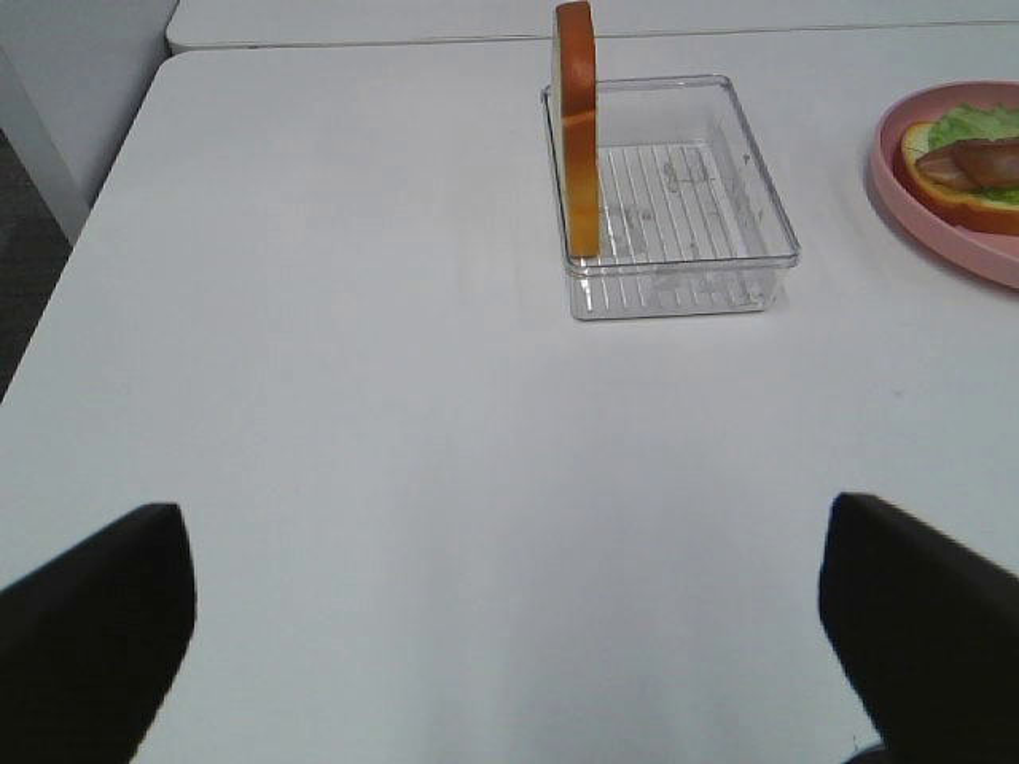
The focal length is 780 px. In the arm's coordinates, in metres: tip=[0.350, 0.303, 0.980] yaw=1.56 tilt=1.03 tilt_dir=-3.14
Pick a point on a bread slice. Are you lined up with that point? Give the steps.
Bread slice: pixel (575, 83)
Spot straight below the gripper: below the image
Error right in the image ≈ 0.038 m
Error up in the image ≈ 0.333 m
Image right, in the arm's axes = (cos(yaw), sin(yaw)) = (cos(1.56), sin(1.56)) = (0.011, 1.000)
Image up, in the arm's axes = (-sin(yaw), cos(yaw)) = (-1.000, 0.011)
Move = error right × image right + error up × image up = 0.038 × (0.011, 1.000) + 0.333 × (-1.000, 0.011) = (-0.333, 0.042) m
Goal = tip + move = (0.350, 0.303) + (-0.333, 0.042) = (0.017, 0.345) m
Length of the move = √((-0.333)² + 0.042²) = 0.336 m
Lined up (within 0.02 m)? 0.336 ≥ 0.02, so no
